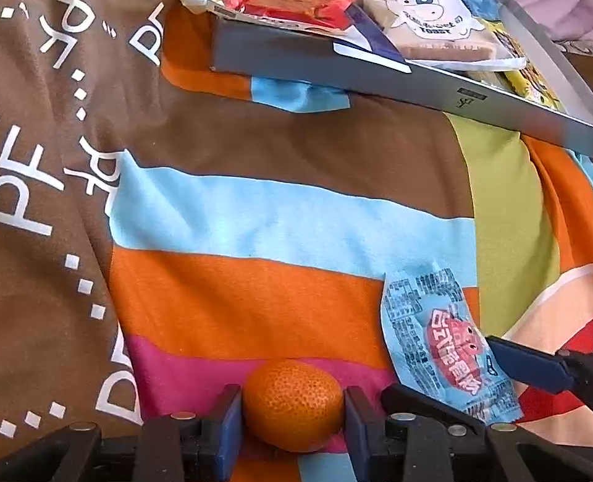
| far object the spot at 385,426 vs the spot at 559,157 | The spot at 559,157. |
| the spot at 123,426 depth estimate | 12.1 cm. |
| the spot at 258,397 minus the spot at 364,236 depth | -8.7 cm. |
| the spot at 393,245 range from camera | 22.5 cm. |
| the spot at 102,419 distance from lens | 11.9 cm. |
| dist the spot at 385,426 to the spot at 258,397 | 4.3 cm. |
